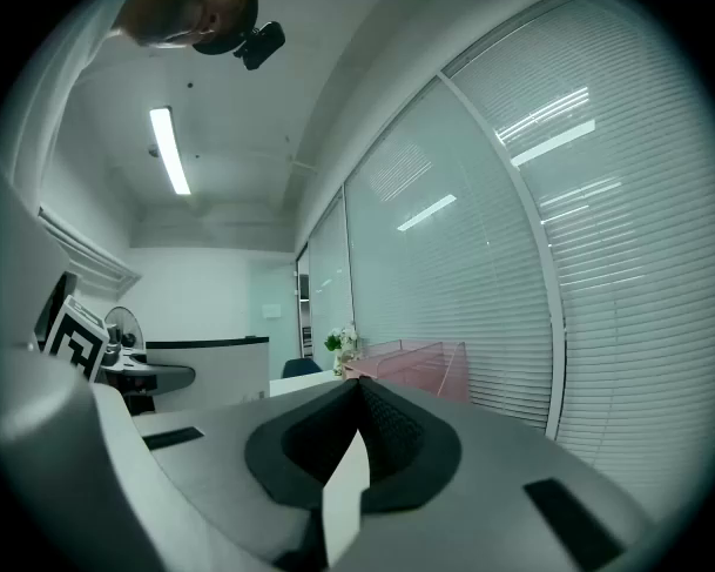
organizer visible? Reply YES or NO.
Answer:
YES
